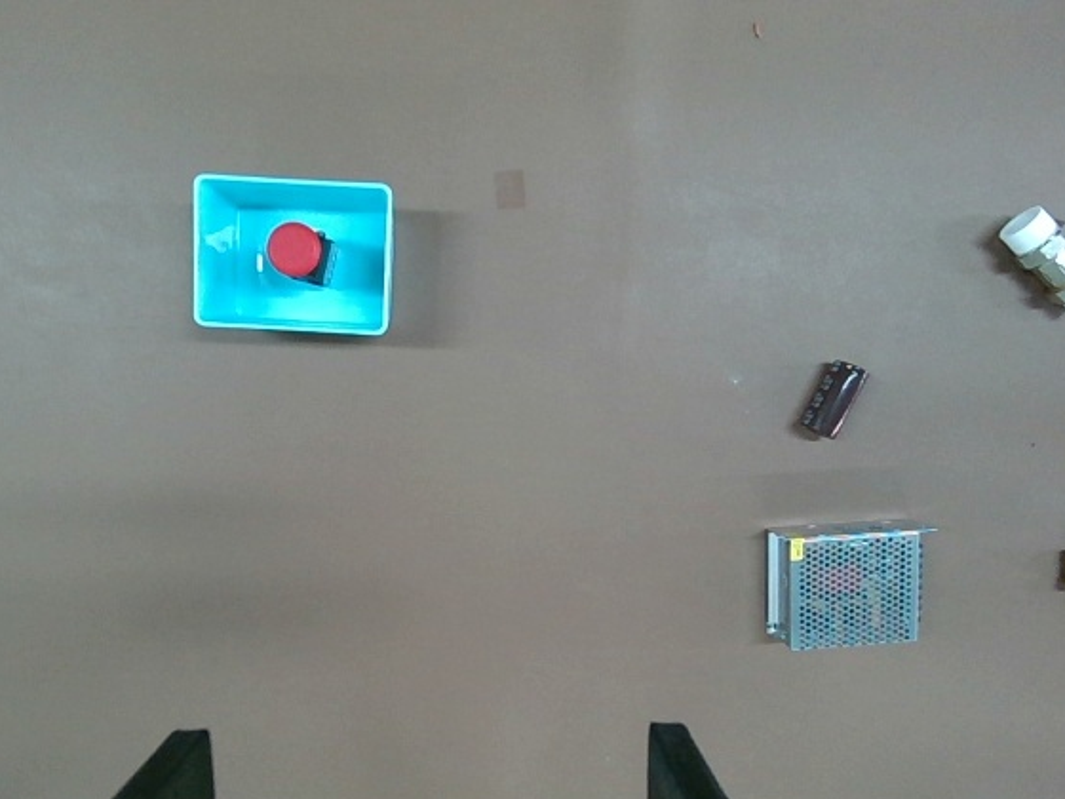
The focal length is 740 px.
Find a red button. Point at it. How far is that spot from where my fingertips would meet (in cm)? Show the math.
Where the fingertips would meet: at (435, 743), depth ≈ 16.4 cm
Red button: at (295, 248), depth ≈ 52.3 cm
Ahead = object depth - fingertip depth = 52.3 - 16.4 = 35.9 cm
Right of the fingertips ≈ -12.2 cm
Down from the fingertips ≈ -21.6 cm
Total distance = √(ahead² + right² + down²) = √(35.9² + (-12.2)² + (-21.6)²) = 43.6 cm
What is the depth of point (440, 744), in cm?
67.0
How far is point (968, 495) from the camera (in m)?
0.638
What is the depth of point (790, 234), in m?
0.603
